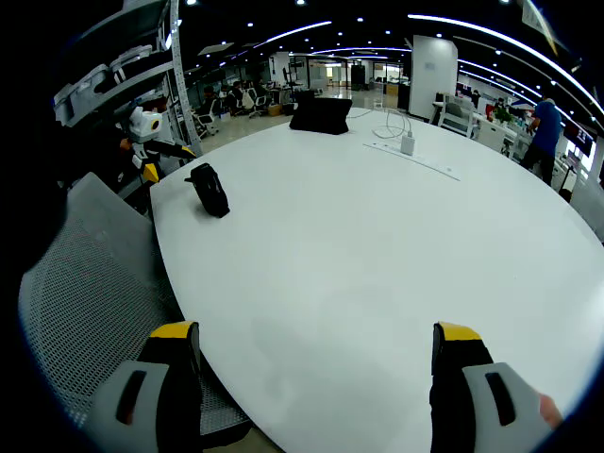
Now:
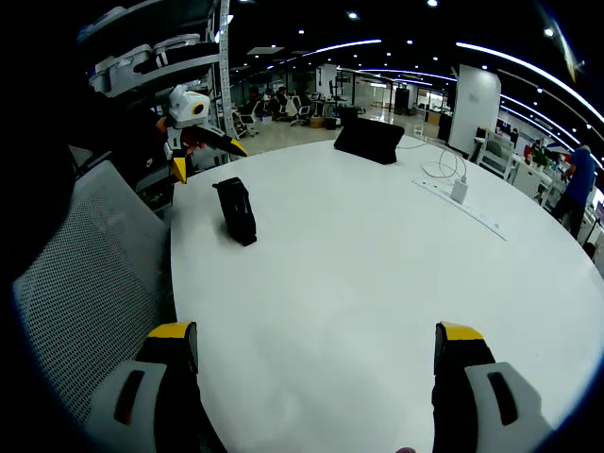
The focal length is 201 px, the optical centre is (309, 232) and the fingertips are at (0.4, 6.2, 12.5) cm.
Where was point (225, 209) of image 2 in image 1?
[199, 191]
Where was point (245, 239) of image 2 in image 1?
[220, 212]
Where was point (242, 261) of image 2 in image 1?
[223, 239]
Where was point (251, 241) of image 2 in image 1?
[226, 212]
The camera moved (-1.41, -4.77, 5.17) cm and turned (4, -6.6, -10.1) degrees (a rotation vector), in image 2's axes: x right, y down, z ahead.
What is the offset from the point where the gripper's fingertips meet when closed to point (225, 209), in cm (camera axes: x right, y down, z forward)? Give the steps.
In image 1: (199, 191)
Lens distortion: too large to triangulate
Depth by eye: about 28.9 cm
Right of the camera: about -13.1 cm
Down from the camera: about -3.6 cm
Offset = (right, down, depth) - fingertips = (-13.1, -3.6, 28.9) - (0.4, 6.2, 12.5) = (-13.5, -9.8, 16.4) cm
Would the fingertips close on that exact spot? no
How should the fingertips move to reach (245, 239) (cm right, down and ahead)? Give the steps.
In image 1: (220, 212)
Lens distortion: too large to triangulate
Depth by eye: about 30.1 cm
Right of the camera: about -9.9 cm
Down from the camera: about 1.1 cm
Offset = (right, down, depth) - fingertips = (-9.9, 1.1, 30.1) - (0.4, 6.2, 12.5) = (-10.3, -5.1, 17.6) cm
Would the fingertips close on that exact spot? no
